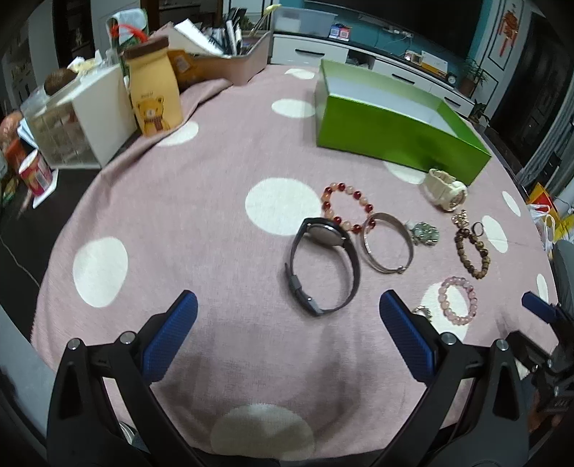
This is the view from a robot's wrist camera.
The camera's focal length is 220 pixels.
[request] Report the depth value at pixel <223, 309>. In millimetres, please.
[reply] 151 millimetres.
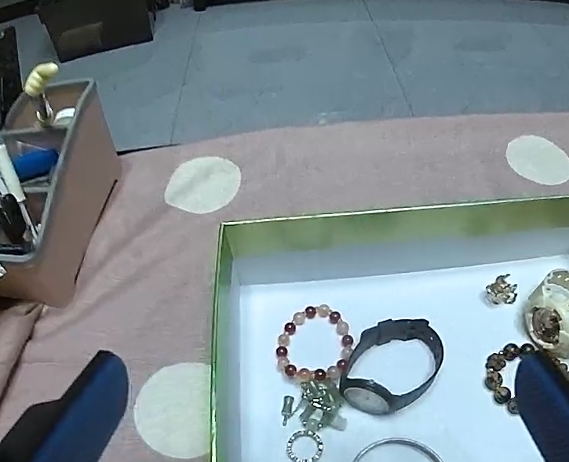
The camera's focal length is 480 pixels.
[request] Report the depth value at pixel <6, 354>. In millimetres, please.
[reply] 311 millimetres.
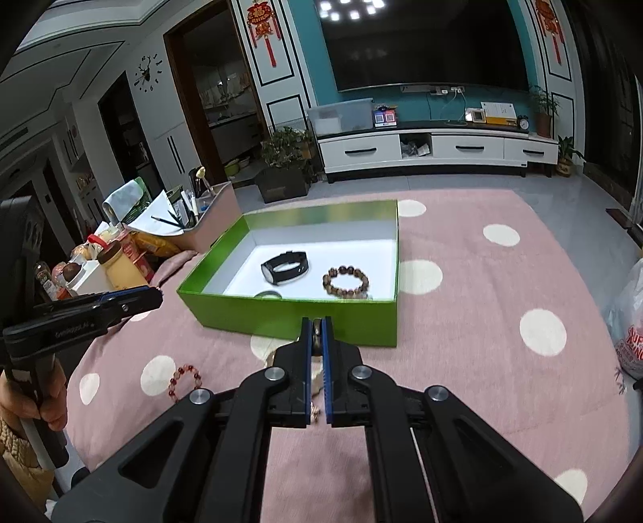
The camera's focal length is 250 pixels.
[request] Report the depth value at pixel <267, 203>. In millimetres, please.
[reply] 1907 millimetres.
